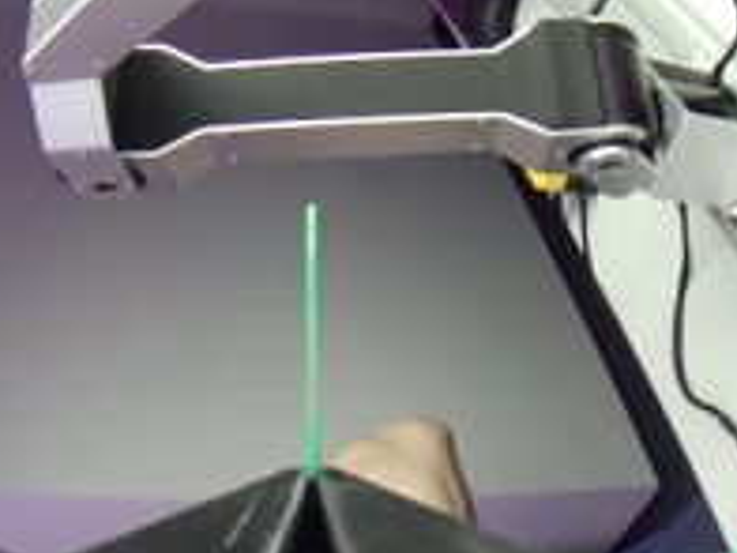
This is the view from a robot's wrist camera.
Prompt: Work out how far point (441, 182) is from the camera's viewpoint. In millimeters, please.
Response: 1981mm

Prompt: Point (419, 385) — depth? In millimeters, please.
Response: 1602mm

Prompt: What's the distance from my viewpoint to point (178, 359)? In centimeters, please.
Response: 147.7cm

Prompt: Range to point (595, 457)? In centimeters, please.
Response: 162.2cm

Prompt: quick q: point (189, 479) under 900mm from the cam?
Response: No

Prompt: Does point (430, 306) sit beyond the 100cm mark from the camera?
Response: Yes

